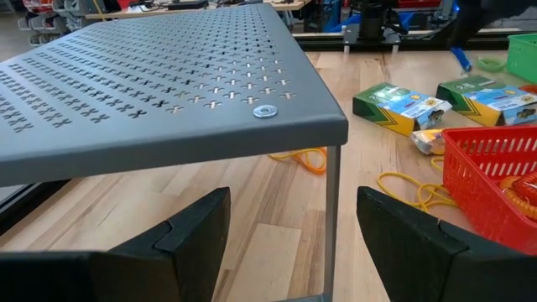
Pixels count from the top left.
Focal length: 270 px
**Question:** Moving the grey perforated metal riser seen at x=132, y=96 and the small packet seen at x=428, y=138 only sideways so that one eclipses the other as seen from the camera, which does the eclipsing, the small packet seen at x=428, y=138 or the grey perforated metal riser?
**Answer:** the grey perforated metal riser

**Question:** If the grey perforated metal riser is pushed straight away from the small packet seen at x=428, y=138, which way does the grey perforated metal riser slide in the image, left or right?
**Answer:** left

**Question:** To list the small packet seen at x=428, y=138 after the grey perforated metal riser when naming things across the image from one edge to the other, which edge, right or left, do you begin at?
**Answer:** left

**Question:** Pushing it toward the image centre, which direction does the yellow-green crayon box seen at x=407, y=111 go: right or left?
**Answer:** left

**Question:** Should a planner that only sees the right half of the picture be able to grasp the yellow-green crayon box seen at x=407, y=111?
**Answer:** yes

